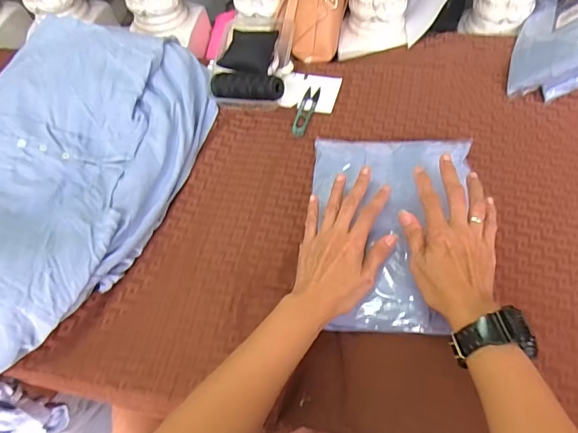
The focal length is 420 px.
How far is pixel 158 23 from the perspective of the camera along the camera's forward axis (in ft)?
2.61

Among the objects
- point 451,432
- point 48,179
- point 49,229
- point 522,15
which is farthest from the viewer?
point 522,15

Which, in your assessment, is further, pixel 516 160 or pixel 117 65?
pixel 117 65

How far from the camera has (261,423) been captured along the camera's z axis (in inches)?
14.39

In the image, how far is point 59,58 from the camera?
0.64 m

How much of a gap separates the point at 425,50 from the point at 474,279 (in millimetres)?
435

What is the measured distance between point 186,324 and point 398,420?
258 millimetres

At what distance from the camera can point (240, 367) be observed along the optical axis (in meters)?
0.36

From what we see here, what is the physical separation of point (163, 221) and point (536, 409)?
466 millimetres

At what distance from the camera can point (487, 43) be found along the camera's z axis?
66.4 centimetres

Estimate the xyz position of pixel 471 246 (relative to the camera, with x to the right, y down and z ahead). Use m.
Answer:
(0.189, 0.031, 0.430)

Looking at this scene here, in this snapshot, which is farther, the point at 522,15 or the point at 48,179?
the point at 522,15

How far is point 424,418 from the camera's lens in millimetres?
420

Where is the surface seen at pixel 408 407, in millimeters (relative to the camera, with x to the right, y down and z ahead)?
(122, 195, 427)

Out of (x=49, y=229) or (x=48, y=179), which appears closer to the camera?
(x=49, y=229)

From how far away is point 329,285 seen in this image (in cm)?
44.1

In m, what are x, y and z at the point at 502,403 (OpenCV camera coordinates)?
(0.169, 0.149, 0.327)

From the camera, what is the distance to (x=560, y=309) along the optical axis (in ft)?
1.52

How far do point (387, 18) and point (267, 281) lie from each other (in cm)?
48.9

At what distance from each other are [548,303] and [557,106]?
31.3 centimetres

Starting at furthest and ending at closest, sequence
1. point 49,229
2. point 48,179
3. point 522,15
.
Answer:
1. point 522,15
2. point 48,179
3. point 49,229

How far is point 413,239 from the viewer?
0.45m

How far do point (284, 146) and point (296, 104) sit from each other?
8.3 cm
